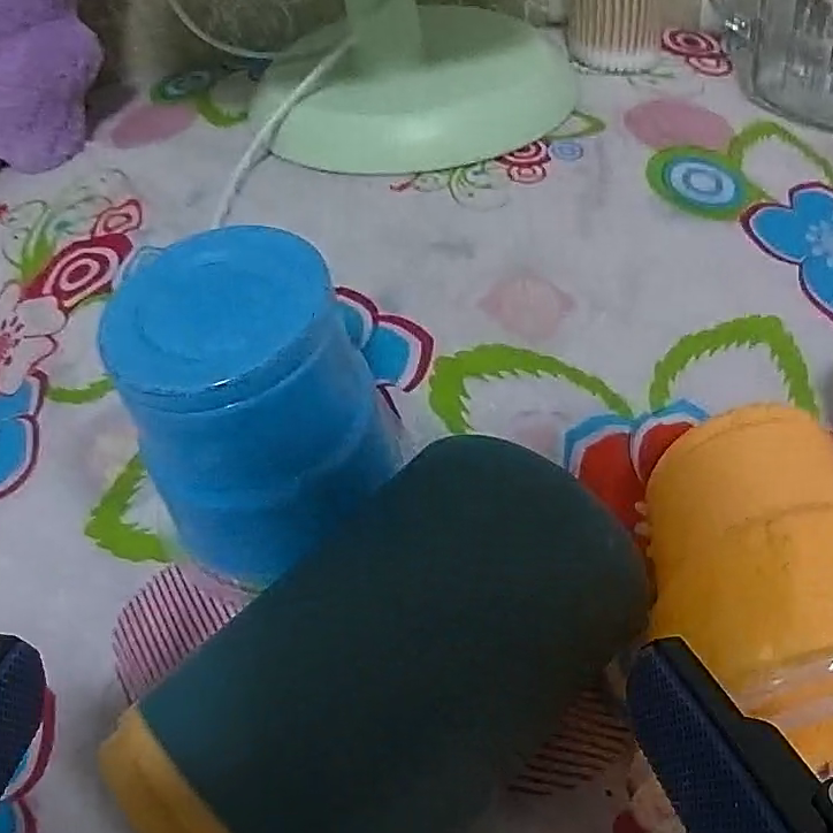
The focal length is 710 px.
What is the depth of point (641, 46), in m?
0.323
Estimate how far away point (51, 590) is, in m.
0.207
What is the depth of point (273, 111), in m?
0.329
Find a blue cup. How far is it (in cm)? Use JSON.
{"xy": [234, 364], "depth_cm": 13.7}
